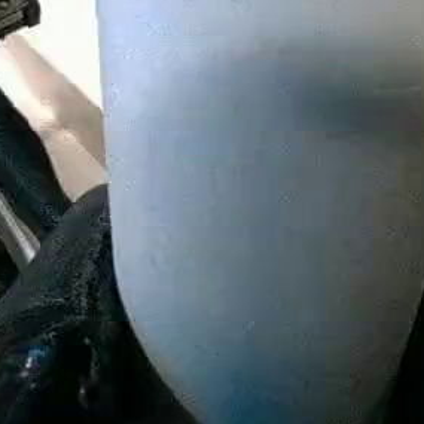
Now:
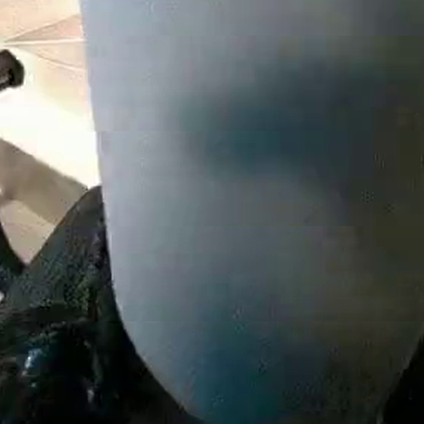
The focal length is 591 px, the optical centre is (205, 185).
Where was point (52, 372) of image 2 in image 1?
on the gripper
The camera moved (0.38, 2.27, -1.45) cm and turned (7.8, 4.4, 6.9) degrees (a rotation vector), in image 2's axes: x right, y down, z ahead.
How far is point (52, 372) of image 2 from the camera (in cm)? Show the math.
In image 1: it moves with the camera, so can't triangulate
Depth ≈ 6.5 cm
